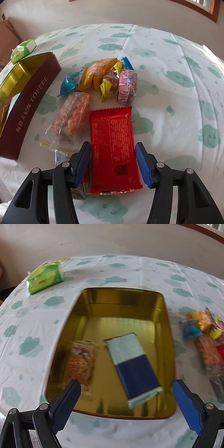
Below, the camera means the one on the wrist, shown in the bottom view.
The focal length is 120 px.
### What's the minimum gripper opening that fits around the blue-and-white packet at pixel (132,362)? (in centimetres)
5.3cm.

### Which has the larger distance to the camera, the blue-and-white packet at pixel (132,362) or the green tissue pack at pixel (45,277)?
The green tissue pack.

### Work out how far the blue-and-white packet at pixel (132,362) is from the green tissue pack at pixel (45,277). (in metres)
0.390m.

